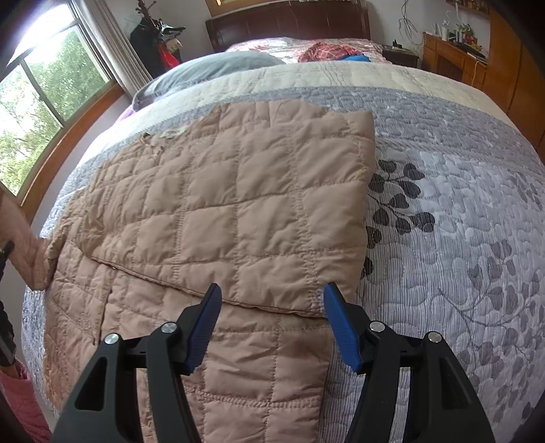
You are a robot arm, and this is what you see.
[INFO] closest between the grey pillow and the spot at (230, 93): the spot at (230, 93)
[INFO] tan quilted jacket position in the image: (238, 211)
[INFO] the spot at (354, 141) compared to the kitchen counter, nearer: not found
